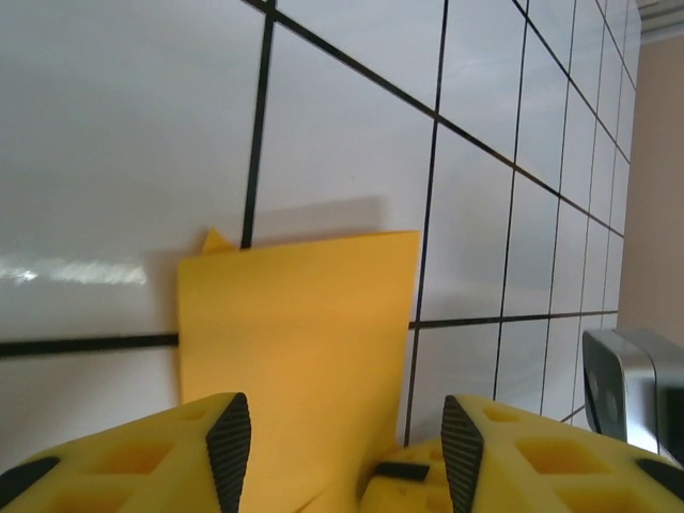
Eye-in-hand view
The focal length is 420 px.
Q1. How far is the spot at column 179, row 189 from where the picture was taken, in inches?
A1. 4.4 in

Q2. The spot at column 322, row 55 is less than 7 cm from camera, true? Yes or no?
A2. No

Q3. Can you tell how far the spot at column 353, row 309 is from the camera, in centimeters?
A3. 15.7 cm

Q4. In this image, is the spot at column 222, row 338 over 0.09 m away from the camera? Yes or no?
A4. Yes

